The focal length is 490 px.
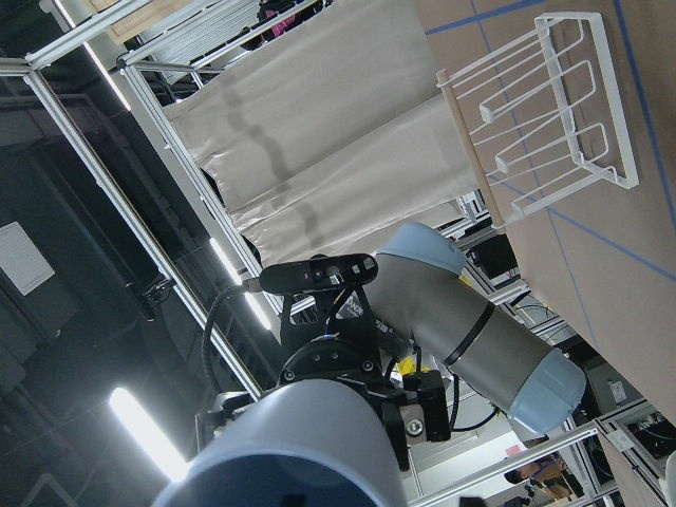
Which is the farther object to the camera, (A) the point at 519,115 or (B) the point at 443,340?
(A) the point at 519,115

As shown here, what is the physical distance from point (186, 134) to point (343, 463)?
1.861 m

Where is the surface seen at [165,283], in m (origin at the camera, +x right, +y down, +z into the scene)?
(-0.494, 0.091, 1.391)

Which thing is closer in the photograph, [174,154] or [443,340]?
[443,340]

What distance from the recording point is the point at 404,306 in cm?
44.4

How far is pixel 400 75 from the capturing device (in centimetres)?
182.2

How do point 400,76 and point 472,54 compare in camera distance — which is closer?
point 472,54

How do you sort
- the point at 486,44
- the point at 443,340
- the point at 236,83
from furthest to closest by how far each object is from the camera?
the point at 236,83 > the point at 486,44 > the point at 443,340

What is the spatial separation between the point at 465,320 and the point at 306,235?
1611 mm

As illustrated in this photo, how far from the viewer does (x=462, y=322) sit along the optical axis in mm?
436

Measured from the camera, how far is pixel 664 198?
1.954 feet

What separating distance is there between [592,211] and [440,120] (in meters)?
1.140

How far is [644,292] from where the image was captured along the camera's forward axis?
0.775 metres

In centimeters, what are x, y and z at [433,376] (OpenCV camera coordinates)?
(5.9, 7.8, 30.4)

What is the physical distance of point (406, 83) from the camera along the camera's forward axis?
1.835 metres

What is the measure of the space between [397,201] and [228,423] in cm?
173.3

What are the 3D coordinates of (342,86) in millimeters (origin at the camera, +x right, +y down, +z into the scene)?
(17, -623, 1831)

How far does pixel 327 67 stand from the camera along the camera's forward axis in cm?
180.4

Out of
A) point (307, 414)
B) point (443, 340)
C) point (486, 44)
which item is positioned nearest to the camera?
point (307, 414)

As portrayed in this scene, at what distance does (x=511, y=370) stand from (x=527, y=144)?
0.627m

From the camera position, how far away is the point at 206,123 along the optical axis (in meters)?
1.860

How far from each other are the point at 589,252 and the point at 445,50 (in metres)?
0.584

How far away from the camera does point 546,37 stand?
0.670 meters
